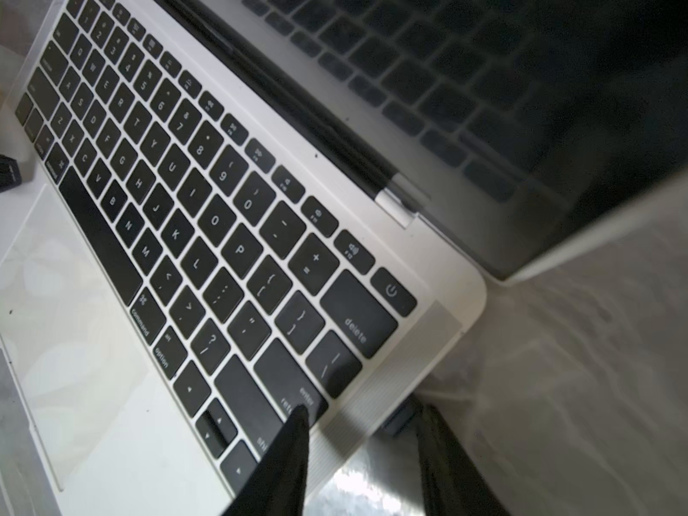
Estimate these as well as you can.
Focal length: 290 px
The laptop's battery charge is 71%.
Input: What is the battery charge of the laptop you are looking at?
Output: The laptop's battery charge is 71%.
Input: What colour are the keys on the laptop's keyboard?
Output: The keys are black.
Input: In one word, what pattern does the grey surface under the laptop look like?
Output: Marble
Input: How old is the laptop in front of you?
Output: I can't tell the laptop's age from what I can see.
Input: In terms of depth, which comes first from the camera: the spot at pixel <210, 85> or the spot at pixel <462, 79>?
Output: I'd say the spot at pixel <462, 79>.
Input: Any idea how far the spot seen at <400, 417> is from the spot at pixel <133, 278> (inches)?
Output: Around 5.3 in, point to point.
